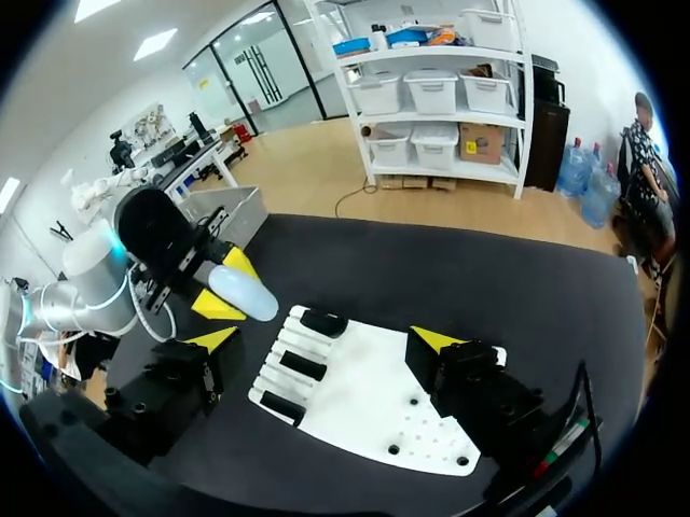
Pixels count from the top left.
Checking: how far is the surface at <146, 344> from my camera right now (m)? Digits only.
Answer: 0.37
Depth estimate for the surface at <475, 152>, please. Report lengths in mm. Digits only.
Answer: 1223
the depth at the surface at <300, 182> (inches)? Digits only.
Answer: 83
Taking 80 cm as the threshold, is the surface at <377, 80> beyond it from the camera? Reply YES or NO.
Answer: YES
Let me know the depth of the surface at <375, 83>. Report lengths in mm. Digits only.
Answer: 1031
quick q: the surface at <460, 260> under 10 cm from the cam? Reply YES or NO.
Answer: NO
